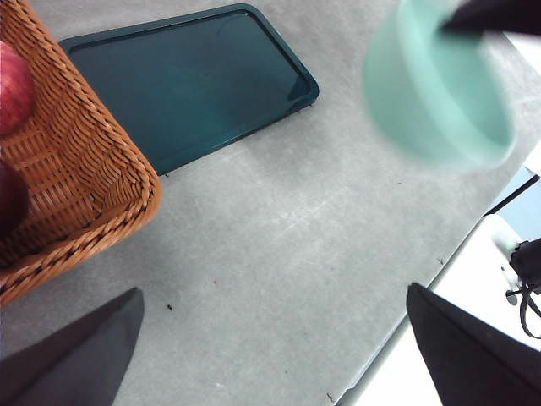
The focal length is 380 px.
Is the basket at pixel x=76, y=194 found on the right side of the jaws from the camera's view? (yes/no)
no
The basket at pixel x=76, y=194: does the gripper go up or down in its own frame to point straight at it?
down
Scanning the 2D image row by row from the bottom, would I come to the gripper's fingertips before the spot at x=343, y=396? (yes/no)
no
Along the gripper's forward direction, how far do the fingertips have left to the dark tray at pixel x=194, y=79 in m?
0.338 metres
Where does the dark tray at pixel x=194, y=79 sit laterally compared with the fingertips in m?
left: 0.091 metres
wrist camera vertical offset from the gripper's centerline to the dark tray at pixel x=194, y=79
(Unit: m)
up: 0.050 metres
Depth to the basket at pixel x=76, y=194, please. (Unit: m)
0.314 metres
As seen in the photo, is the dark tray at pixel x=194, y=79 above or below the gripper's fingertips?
above
